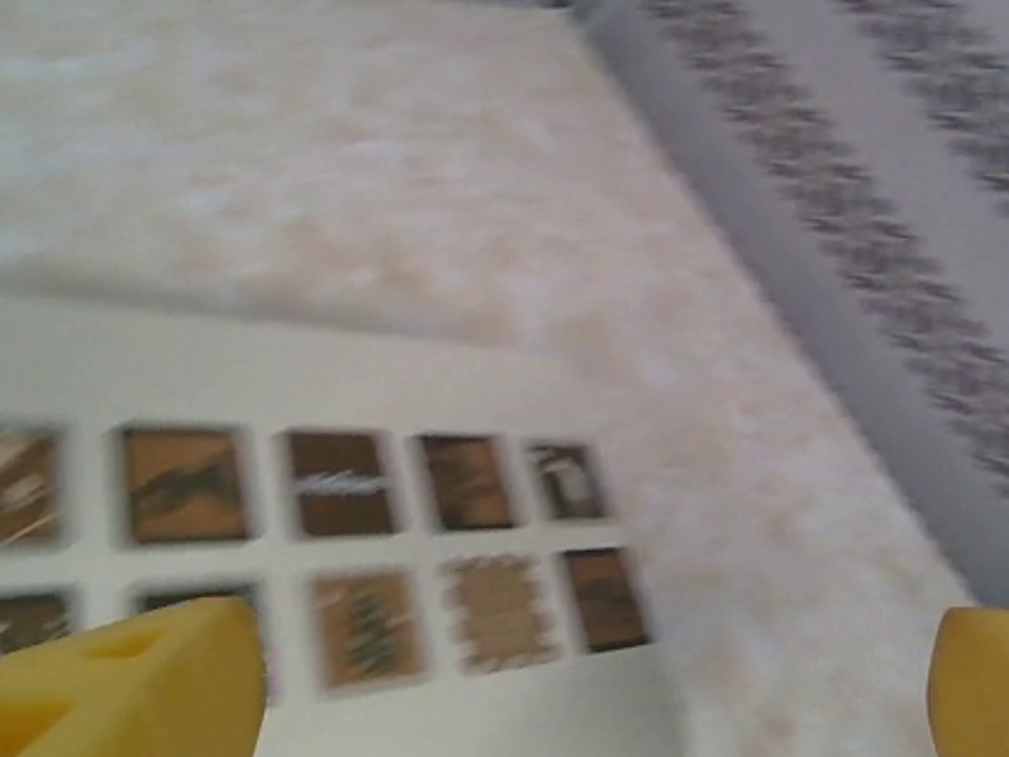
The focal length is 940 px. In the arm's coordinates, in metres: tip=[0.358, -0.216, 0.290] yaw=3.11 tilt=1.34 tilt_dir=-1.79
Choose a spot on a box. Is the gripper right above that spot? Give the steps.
Box: pixel (320, 686)
Where the gripper would land: below the picture
Error right in the picture ≈ 0.046 m
Error up in the picture ≈ 0.077 m
Picture right, in the arm's axes = (cos(yaw), sin(yaw)) = (cos(3.11), sin(3.11)) = (-1.000, 0.032)
Picture up, in the arm's axes = (-sin(yaw), cos(yaw)) = (-0.032, -1.000)
Move = error right × picture right + error up × picture up = 0.046 × (-1.000, 0.032) + 0.077 × (-0.032, -1.000) = (-0.048, -0.076) m
New position = tip + move = (0.358, -0.216) + (-0.048, -0.076) = (0.310, -0.292) m
Distance to move = √((-0.048)² + (-0.076)²) = 0.090 m
Lined up (within 0.02 m)? 0.090 ≥ 0.02, so no
